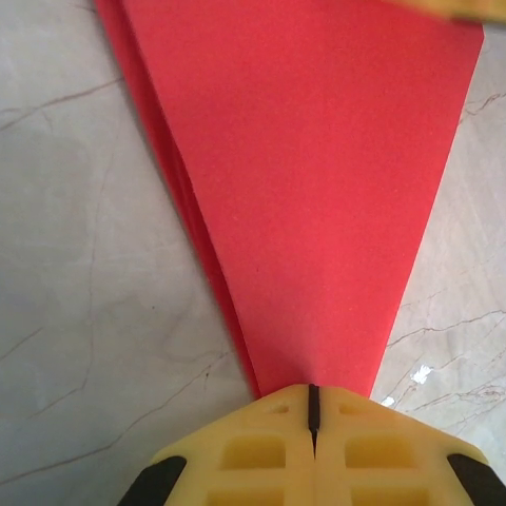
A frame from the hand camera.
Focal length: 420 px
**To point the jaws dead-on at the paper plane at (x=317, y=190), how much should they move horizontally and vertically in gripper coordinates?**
Right 0.1 cm and up 4.6 cm.

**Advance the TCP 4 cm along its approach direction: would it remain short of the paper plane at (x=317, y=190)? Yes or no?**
No.

